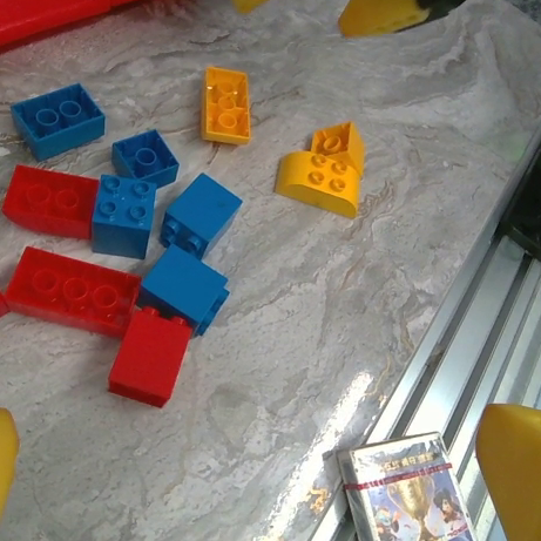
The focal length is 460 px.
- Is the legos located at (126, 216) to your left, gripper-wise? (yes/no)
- yes
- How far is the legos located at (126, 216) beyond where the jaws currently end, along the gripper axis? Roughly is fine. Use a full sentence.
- For the fingertips to be even with the legos located at (126, 216), the arm must advance 7 in.
